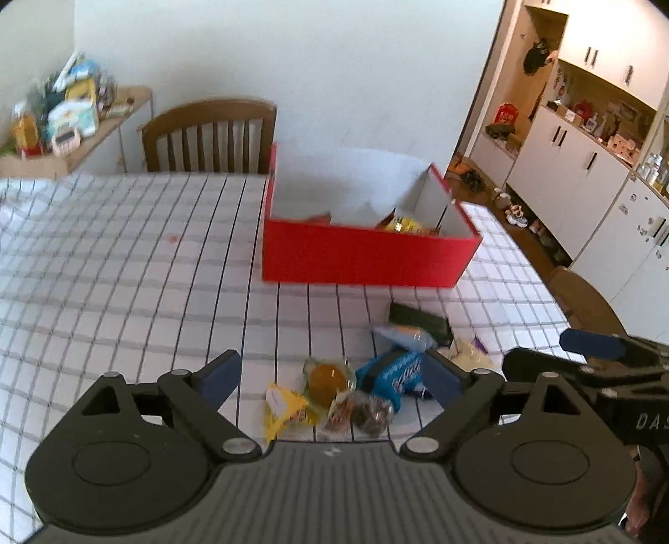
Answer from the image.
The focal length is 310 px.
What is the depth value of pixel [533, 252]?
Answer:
Roughly 2.02 m.
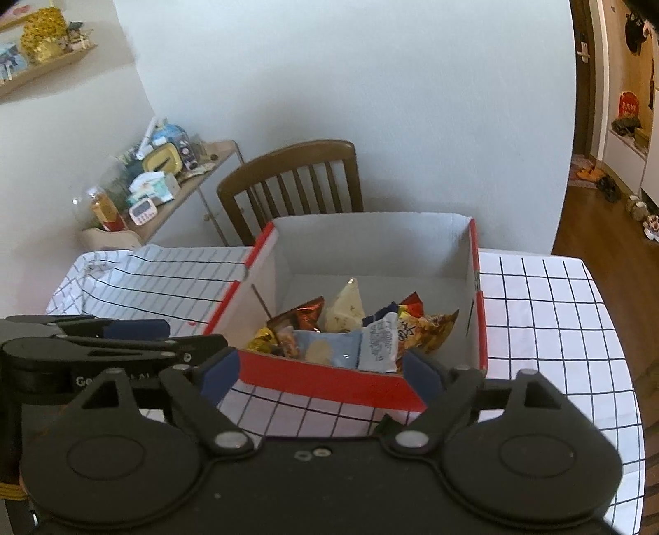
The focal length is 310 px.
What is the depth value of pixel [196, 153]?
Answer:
Roughly 1.07 m.
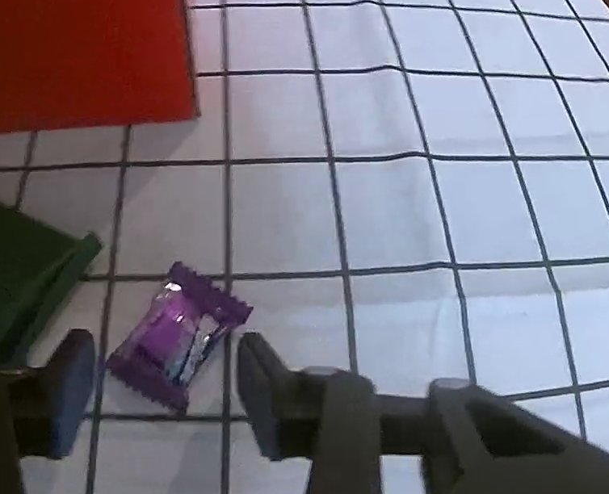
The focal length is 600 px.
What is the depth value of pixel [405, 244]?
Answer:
Roughly 0.21 m.
